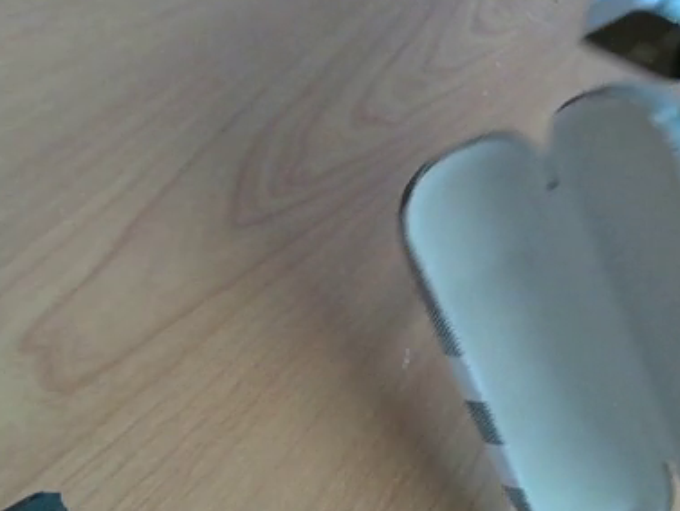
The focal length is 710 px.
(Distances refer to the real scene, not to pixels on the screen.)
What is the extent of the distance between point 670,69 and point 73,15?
0.224m

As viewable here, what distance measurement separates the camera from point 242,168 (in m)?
0.294

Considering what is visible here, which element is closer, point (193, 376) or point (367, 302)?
point (193, 376)

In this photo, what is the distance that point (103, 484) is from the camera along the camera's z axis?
21.0 centimetres

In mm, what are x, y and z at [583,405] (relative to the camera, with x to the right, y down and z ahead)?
(87, 54, 244)

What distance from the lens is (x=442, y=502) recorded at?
10.36 inches

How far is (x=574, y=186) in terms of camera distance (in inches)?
8.81

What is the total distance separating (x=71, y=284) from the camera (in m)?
0.236

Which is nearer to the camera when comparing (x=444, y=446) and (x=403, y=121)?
(x=444, y=446)

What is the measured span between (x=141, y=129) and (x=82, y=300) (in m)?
0.077

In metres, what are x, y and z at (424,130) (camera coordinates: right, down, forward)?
(0.044, -0.064, 0.366)

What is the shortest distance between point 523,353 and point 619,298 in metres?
0.037

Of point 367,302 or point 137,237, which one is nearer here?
point 137,237

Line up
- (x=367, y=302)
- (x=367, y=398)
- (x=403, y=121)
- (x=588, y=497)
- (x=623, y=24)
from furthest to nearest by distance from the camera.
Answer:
1. (x=403, y=121)
2. (x=367, y=302)
3. (x=367, y=398)
4. (x=588, y=497)
5. (x=623, y=24)

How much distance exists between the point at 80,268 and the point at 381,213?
0.441 feet

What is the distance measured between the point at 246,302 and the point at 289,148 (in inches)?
3.17

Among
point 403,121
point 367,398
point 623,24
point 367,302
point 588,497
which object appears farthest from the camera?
point 403,121

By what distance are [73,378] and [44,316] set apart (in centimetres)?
2.2

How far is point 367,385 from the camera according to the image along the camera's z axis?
0.272 m

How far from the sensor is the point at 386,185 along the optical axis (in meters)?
0.333

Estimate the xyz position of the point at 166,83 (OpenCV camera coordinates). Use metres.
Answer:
(-0.070, -0.069, 0.296)

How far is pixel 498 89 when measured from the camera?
42.2 centimetres

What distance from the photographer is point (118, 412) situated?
223mm
